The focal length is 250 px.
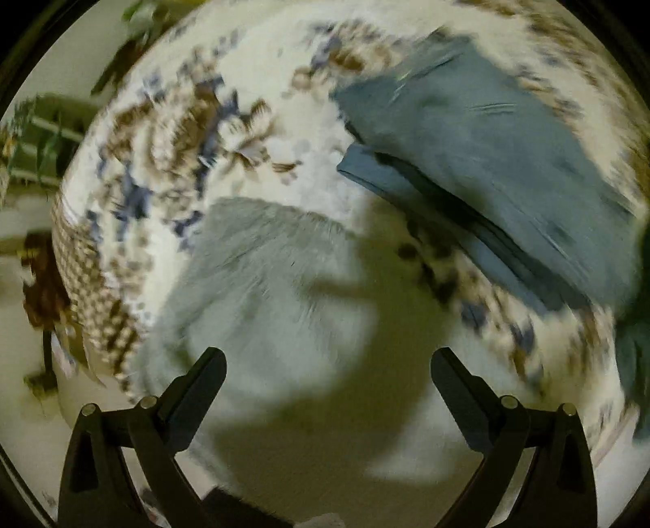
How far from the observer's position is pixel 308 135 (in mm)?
179

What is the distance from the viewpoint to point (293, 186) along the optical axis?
19.1 centimetres

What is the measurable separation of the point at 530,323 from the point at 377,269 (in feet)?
0.51

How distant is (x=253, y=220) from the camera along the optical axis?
0.672ft

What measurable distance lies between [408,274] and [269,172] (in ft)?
0.46

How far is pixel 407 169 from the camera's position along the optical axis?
171 mm

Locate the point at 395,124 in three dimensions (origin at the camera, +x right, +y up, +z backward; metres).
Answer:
(0.051, 0.115, -0.158)

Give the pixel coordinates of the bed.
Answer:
(91,291)

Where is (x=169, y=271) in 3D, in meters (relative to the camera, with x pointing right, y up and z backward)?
(-0.161, 0.006, -0.218)

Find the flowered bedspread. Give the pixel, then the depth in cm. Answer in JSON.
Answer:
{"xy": [252, 102], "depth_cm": 17.8}

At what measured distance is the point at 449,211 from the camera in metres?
0.17

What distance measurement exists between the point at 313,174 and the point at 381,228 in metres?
0.07

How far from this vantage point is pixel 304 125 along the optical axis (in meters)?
0.18

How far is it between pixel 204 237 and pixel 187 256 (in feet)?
0.09

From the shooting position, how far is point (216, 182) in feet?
0.65

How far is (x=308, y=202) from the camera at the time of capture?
193mm
